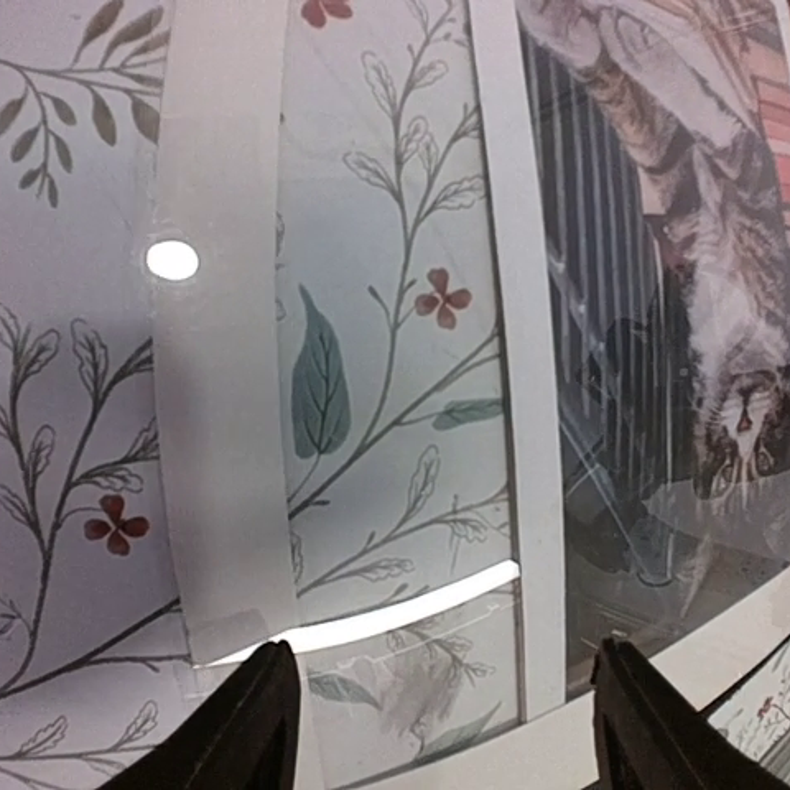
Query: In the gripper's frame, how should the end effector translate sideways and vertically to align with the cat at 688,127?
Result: Right 8.9 cm and up 9.7 cm.
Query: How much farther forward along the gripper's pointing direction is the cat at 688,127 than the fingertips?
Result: 13.9 cm.
